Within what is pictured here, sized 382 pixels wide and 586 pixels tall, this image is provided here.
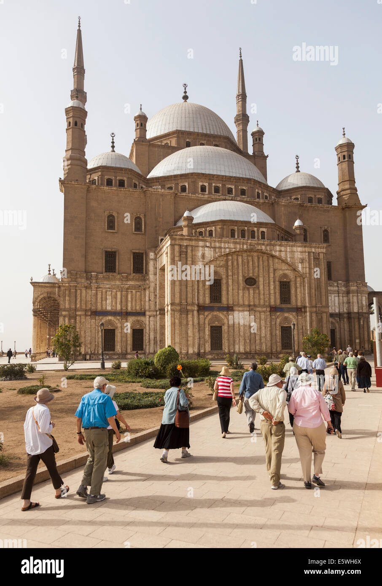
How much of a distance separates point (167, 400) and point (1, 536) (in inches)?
130

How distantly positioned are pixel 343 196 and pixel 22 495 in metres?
46.5

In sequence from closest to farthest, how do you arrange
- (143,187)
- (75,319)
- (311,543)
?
(311,543) < (75,319) < (143,187)

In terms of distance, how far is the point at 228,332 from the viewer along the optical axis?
33.2m

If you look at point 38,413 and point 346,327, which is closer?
point 38,413

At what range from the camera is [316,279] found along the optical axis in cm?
3566

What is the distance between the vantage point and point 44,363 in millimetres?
32469

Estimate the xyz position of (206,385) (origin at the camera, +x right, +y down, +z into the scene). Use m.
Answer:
(0.70, 4.12, 18.34)

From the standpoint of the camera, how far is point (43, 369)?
90.1ft

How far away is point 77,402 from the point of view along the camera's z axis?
45.8 ft

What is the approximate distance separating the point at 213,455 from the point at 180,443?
0.82 metres

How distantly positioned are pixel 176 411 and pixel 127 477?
130 cm

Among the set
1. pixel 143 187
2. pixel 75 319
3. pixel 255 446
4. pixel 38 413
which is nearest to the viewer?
pixel 38 413

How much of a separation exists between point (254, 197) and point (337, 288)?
41.9 feet

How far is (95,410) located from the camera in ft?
18.4

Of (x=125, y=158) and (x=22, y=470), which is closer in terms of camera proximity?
(x=22, y=470)

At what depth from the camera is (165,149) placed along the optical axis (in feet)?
157

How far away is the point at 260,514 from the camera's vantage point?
190 inches

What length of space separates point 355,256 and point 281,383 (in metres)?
41.5

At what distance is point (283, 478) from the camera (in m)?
6.15

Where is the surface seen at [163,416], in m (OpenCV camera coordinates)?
(-0.48, 2.17, 7.27)

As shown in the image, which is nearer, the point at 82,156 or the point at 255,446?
the point at 255,446

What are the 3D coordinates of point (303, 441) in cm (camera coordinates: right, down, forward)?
(159, 210, 583)
